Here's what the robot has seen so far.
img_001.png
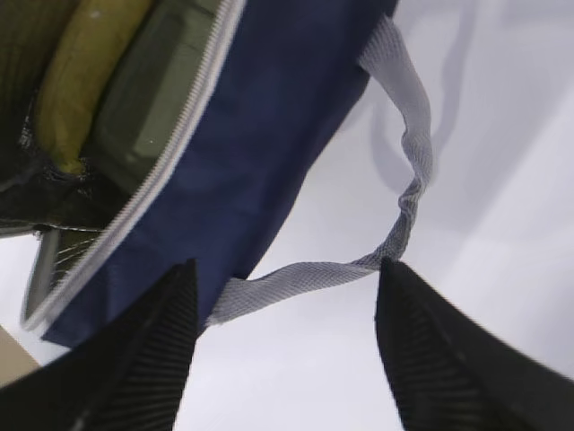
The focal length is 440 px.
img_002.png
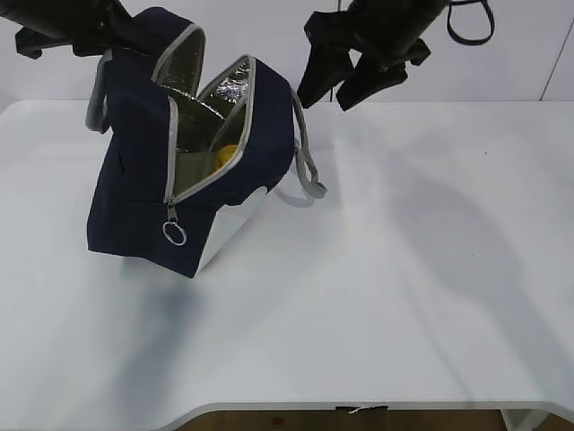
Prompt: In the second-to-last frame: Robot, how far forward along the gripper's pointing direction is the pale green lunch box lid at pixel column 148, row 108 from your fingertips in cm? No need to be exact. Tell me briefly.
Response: Around 19 cm forward.

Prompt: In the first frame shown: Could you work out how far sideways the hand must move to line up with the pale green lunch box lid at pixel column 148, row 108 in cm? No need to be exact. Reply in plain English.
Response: 9 cm left to line up with the pale green lunch box lid at pixel column 148, row 108.

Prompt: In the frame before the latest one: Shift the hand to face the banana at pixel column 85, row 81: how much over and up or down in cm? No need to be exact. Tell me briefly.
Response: 12 cm left and 3 cm up, roughly.

